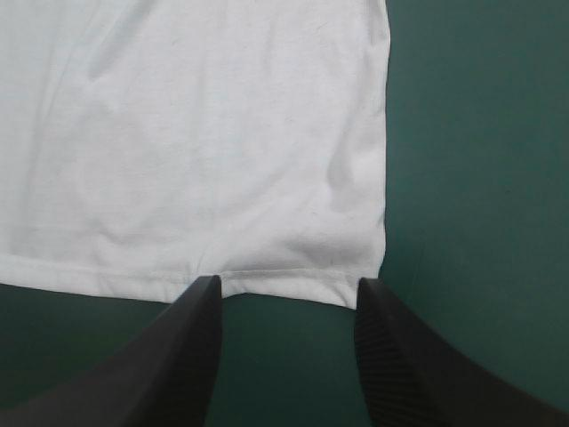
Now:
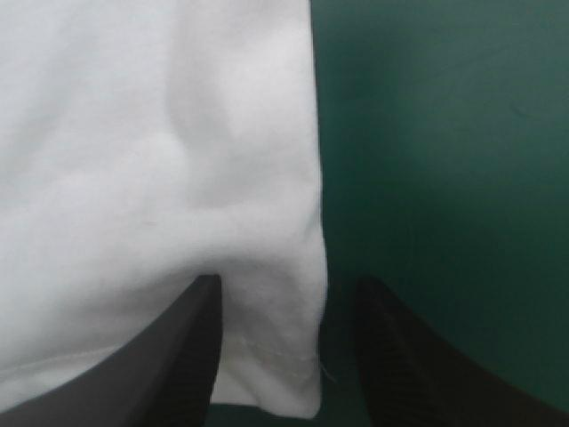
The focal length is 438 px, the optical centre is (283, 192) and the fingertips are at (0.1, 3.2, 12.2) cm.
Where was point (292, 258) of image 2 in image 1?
[371, 234]
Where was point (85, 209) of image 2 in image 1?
[288, 208]
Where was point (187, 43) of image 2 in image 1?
[339, 151]
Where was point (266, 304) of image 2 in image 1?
[357, 256]
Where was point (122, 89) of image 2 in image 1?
[310, 166]
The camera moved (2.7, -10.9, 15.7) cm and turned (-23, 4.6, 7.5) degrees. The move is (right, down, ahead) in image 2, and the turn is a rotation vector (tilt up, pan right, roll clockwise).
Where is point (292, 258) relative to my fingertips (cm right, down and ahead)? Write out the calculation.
In image 1: (371, 234)
Lens distortion: small
With the camera's turn undone = (371, 234) rotated by (23, -4.6, -7.5) degrees = (331, 45)
Shift in y = 45 - 258 = -213 px
Pixels from centre = 45 - 192 = -147 px
Depth = (focal length * move down - pixels from centre * move ahead) / shift = (438 * (-10.9) - (-147) * 15.7) / (-213) = (-4774.2 - (-2307.9)) / (-213) = -2466.3 / (-213) = 11.6 cm
Right of the camera = (x - centre x) * depth / focal length = (292 - 283) * 11.6 / 438 = 0.2 cm
Down from the camera = (y - centre y) * depth / focal length = (258 - 192) * 11.6 / 438 = 1.7 cm
Offset = (right, down, depth) - fingertips = (0.2, 1.7, 11.6) - (0.1, 3.2, 12.2) = (0.1, -1.5, -0.6) cm
Would the fingertips close on that exact spot? maybe
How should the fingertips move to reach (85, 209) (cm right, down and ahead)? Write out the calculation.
In image 1: (288, 208)
Lens distortion: small
With the camera's turn undone = (288, 208) rotated by (23, -4.6, -7.5) degrees = (241, 27)
Shift in y = 27 - 209 = -182 px
Pixels from centre = 27 - 192 = -165 px
Depth = (focal length * move down - pixels from centre * move ahead) / shift = (438 * (-10.9) - (-165) * 15.7) / (-182) = (-4774.2 - (-2590.5)) / (-182) = -2183.7 / (-182) = 12.0 cm
Right of the camera = (x - centre x) * depth / focal length = (85 - 283) * 12.0 / 438 = -5.4 cm
Down from the camera = (y - centre y) * depth / focal length = (209 - 192) * 12.0 / 438 = 0.5 cm
Offset = (right, down, depth) - fingertips = (-5.4, 0.5, 12.0) - (0.1, 3.2, 12.2) = (-5.5, -2.7, -0.2) cm
Would the fingertips close on that exact spot? no
